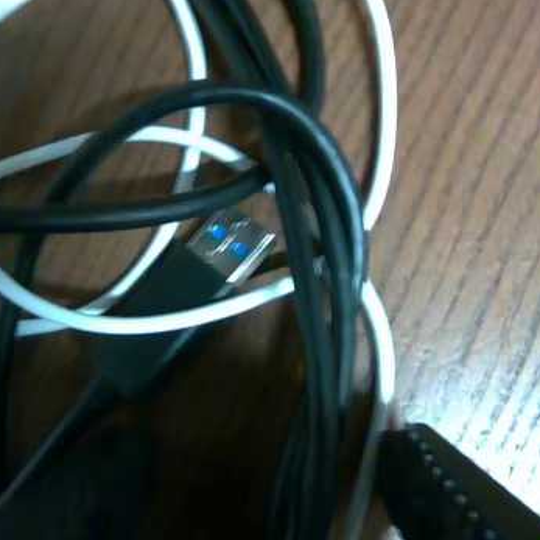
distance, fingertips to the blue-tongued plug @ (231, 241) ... 41mm
